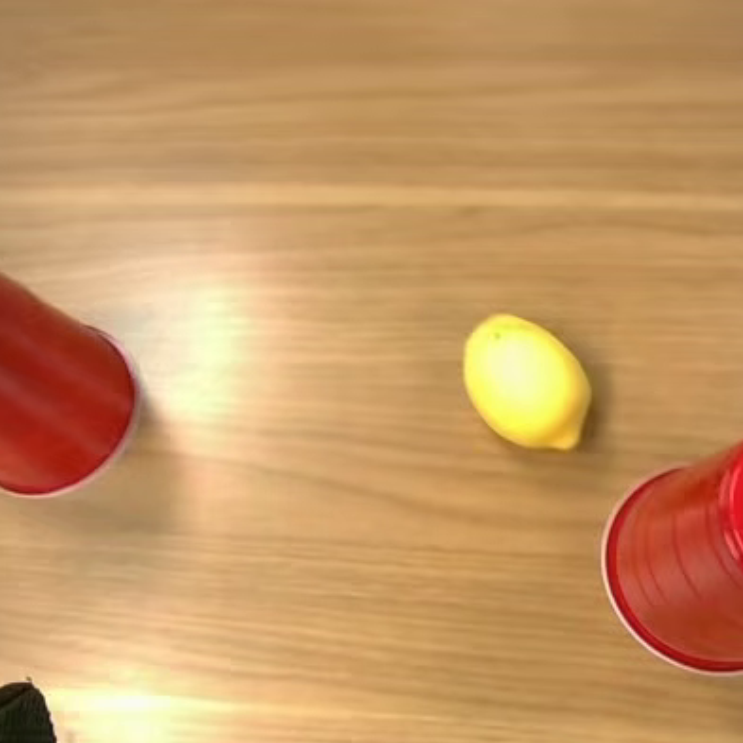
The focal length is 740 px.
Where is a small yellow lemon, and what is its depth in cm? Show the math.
Location: (528, 386)
Endpoints: (464, 362), (589, 404)
Size in pixels = sqrt((589 - 464)^2 + (404 - 362)^2) = 132 px
Real size ≈ 5.9 cm
Distance = focal length * real size / size in pixels = 740 * 5.9 / 132 = 33.1 cm
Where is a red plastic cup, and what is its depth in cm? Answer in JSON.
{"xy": [19, 386], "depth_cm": 30.9}
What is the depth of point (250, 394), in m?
0.377
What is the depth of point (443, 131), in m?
0.415
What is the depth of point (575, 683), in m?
0.325
